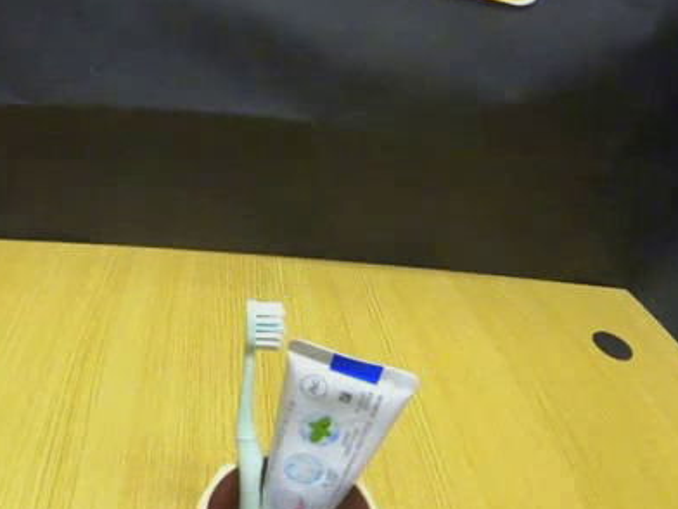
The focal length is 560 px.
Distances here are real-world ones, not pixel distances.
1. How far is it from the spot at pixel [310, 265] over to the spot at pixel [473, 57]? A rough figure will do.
approx. 29 centimetres
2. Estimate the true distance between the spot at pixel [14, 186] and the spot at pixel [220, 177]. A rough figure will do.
approx. 21 centimetres
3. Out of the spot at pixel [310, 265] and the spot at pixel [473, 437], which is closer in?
the spot at pixel [473, 437]
